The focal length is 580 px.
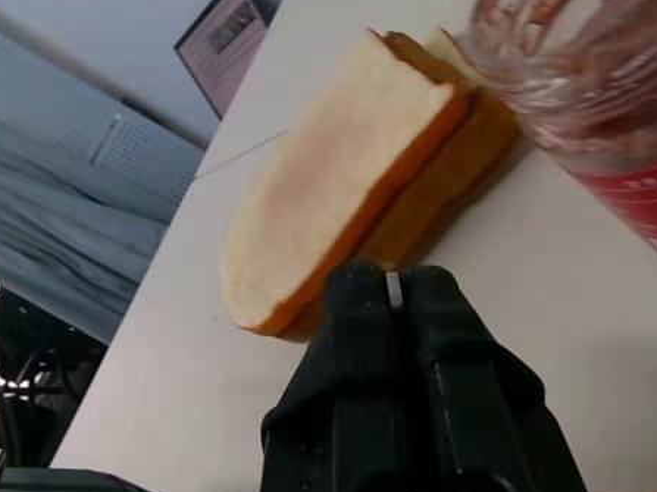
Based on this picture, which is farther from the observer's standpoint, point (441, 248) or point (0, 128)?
point (0, 128)

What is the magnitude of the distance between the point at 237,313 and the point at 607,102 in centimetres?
19.6

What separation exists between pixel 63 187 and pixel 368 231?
131.4 centimetres

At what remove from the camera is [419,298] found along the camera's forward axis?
0.082 metres

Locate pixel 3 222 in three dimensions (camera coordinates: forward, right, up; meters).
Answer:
(1.276, -0.726, 0.052)

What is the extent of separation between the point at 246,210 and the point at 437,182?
0.120 m

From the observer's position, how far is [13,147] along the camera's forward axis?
131.5 centimetres

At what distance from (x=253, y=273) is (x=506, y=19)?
0.171m

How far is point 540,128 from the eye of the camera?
11.5 centimetres

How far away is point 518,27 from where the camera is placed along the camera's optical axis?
0.118 m

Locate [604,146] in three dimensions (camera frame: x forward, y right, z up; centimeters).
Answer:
(10.4, 5.0, 1.8)

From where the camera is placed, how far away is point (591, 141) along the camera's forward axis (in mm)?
105

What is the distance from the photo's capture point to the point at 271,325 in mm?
241

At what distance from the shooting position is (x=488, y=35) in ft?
0.400

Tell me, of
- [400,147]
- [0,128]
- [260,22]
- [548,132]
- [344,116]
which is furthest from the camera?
[0,128]

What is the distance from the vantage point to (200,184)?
619mm

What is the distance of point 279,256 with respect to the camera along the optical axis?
9.84 inches

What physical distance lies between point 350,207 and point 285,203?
55 millimetres

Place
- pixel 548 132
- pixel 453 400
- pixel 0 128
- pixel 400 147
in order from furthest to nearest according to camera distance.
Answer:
pixel 0 128 → pixel 400 147 → pixel 548 132 → pixel 453 400

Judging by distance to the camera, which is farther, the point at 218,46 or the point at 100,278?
the point at 100,278

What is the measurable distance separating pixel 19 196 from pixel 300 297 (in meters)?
1.262

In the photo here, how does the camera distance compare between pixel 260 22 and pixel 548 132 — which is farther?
pixel 260 22

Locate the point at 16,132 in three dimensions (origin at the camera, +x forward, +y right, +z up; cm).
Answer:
(132.9, -72.6, 26.3)
